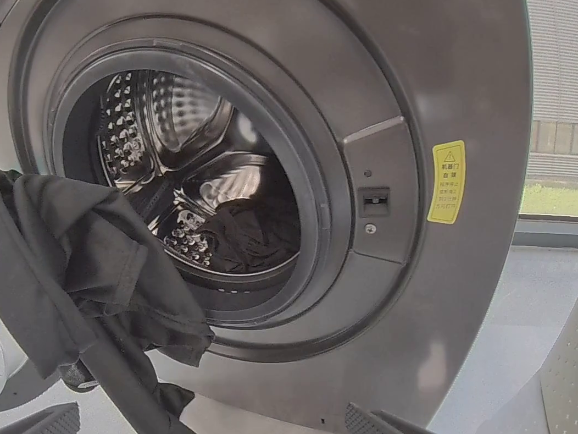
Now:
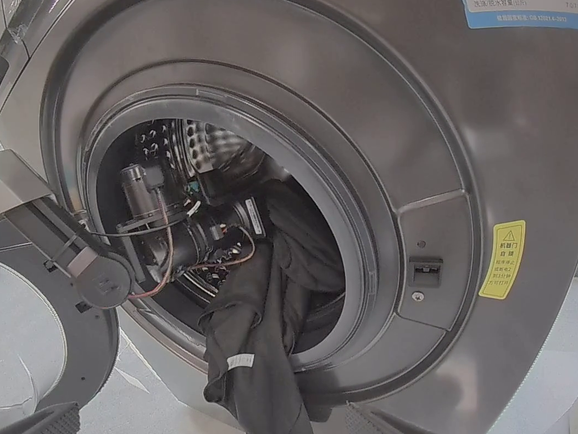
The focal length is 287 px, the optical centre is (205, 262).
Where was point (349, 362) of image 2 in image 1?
[312, 308]
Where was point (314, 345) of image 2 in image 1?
[276, 293]
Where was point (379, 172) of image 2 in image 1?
[323, 107]
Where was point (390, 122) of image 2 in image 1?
[328, 58]
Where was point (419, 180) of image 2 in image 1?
[360, 111]
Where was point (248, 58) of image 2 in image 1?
[201, 9]
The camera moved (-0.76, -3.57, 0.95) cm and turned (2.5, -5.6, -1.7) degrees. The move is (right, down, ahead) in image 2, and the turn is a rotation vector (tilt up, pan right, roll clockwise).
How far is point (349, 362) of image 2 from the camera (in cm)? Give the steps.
Match in image 1: (312, 308)
Lens distortion: too large to triangulate
Estimated depth ≈ 24.9 cm
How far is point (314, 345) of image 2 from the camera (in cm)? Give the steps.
Match in image 1: (276, 293)
Lens distortion: too large to triangulate
Estimated depth ≈ 26.8 cm
